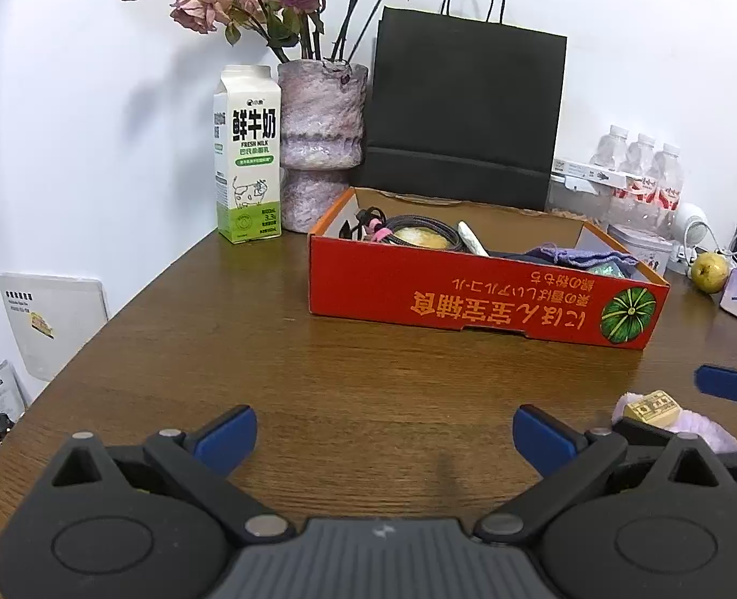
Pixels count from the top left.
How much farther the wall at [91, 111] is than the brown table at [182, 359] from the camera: 30.0 centimeters.
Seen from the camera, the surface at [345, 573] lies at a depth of 4.8 centimeters.
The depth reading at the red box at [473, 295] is 31.8 centimeters.
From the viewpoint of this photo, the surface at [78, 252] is 70.3 centimeters away.
